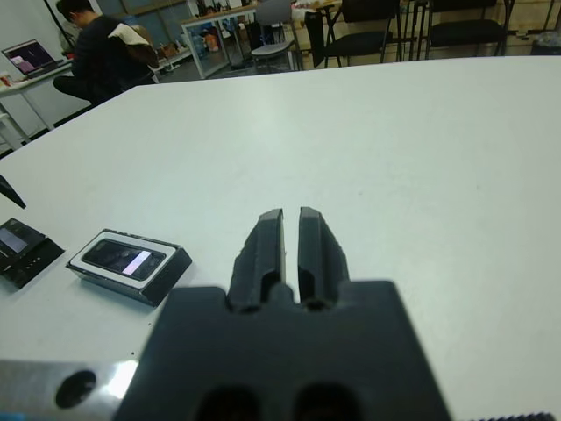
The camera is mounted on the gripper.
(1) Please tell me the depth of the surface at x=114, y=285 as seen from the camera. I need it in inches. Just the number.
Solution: 8.5
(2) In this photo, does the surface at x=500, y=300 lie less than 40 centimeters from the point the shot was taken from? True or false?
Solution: true
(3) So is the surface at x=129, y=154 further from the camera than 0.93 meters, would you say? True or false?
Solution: false
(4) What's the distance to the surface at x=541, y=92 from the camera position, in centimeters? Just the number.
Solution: 33.4
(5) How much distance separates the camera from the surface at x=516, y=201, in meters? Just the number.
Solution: 0.217
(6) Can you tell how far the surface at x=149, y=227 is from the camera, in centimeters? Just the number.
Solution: 29.0
